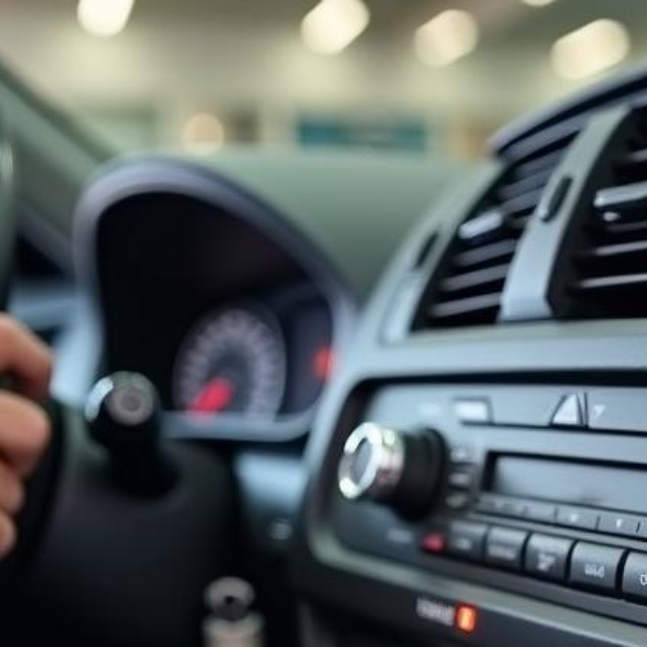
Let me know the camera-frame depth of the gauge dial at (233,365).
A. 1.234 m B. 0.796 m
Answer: A
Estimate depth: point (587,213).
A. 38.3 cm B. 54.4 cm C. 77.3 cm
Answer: C
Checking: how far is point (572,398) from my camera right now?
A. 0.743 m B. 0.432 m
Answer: A
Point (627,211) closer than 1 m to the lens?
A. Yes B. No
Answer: A
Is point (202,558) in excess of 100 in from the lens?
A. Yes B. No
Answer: B
